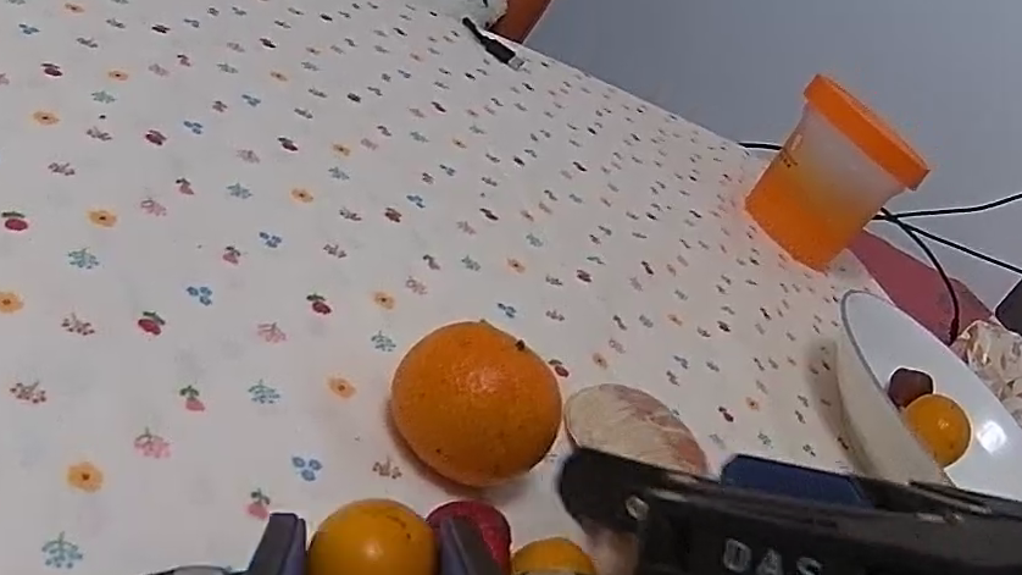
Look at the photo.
The flower-dotted cloth at 10,230 is fixed in place; which horizontal direction should the small round orange fruit at 478,407 be shifted to reach it? left
Is the small round orange fruit at 478,407 narrow enough to fit between fingers with a 60 mm opening? Write 1 for yes and 0 for no. 1
Down or up in the picture: which way must the flower-dotted cloth at 10,230 go to end up at the small round orange fruit at 478,407? down
